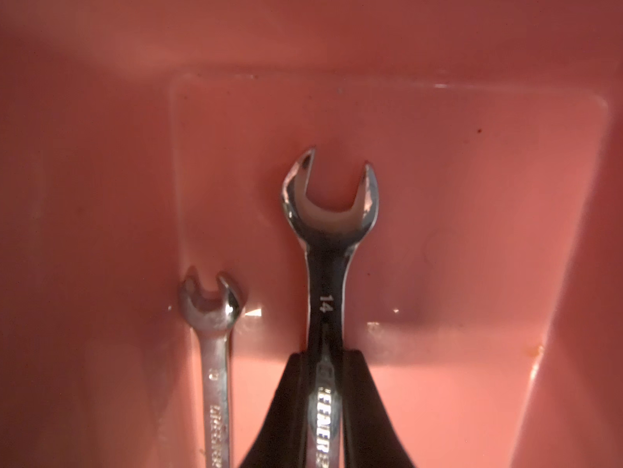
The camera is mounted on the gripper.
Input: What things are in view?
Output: Two wrenches, dark gripper fingers, a pinkish-red container
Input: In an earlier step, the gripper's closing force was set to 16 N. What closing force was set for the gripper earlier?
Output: The closing force was set to 16 N.
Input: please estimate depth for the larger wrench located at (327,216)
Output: The larger wrench located at (327,216) appears at a camera distance of 81 mm.
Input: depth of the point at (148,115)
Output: The point at (148,115) appears at a camera distance of 71 mm.
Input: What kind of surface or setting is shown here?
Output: It is the inside of a smooth, pinkish-red container.
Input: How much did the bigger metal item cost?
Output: I can't tell its price from the photo.
